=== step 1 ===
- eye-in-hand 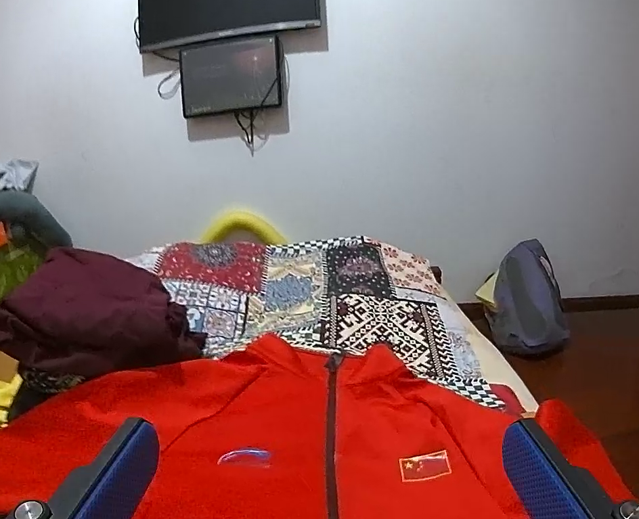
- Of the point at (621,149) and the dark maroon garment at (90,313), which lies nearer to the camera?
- the dark maroon garment at (90,313)
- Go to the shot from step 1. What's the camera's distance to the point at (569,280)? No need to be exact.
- ~169 centimetres
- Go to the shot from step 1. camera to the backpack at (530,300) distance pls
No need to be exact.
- ~144 centimetres
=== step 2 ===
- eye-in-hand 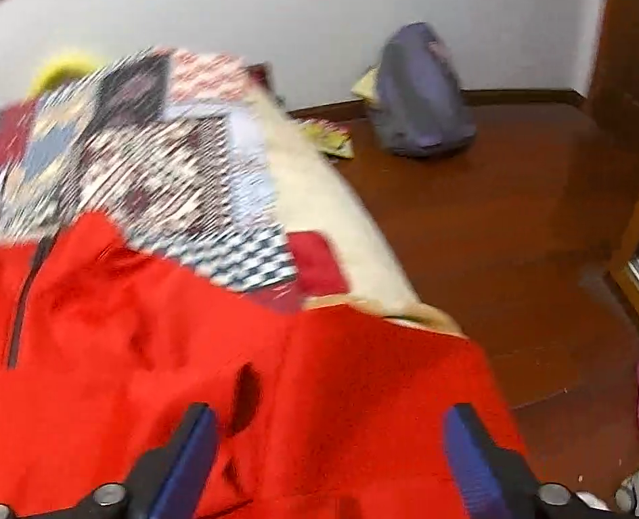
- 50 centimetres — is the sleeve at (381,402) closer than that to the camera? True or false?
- true
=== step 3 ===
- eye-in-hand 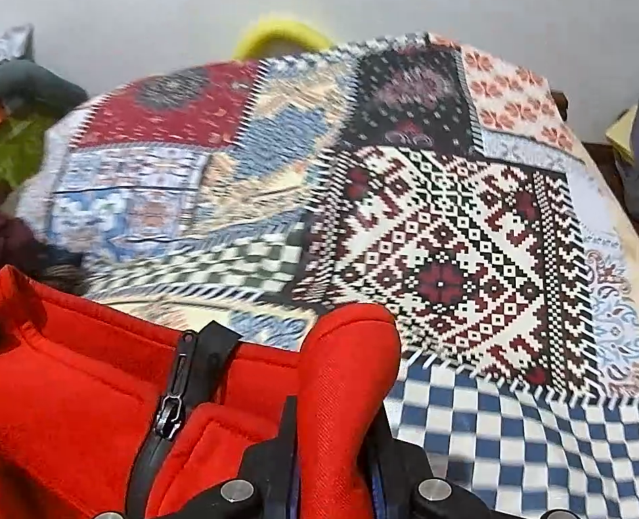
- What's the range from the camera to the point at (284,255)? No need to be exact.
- ~33 centimetres
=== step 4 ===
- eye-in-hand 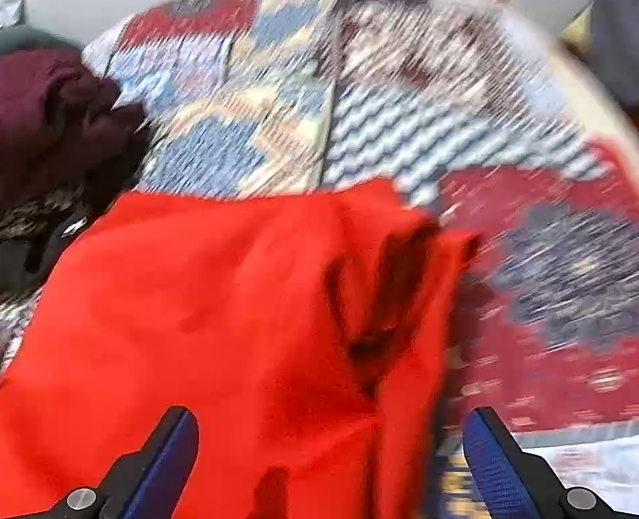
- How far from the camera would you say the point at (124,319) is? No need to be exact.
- ~19 centimetres
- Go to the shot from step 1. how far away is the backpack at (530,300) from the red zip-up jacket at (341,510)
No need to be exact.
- ~137 centimetres
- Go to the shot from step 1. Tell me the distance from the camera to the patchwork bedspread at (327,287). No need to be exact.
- ~84 centimetres
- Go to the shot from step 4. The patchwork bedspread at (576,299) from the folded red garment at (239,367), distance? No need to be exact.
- ~19 centimetres
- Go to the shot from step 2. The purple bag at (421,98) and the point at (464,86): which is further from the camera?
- the point at (464,86)
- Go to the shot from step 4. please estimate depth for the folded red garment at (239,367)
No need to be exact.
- ~16 centimetres
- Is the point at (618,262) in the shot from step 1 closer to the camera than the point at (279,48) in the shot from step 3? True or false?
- false
